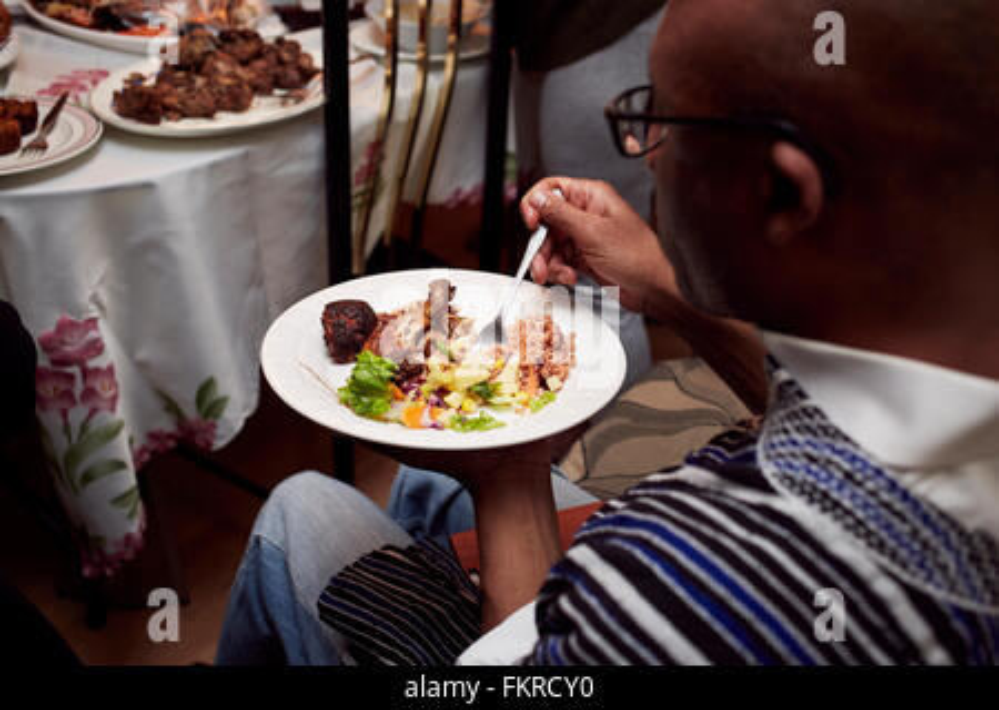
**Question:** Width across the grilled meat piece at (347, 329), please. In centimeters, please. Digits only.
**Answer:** 4.7

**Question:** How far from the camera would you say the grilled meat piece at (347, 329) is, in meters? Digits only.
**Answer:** 0.986

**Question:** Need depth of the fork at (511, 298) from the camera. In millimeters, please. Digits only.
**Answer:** 1049

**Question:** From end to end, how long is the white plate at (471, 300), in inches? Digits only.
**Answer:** 10.4

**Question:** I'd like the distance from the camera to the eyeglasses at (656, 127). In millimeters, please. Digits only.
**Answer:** 751

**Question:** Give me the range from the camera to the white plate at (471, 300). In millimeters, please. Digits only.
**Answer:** 1053

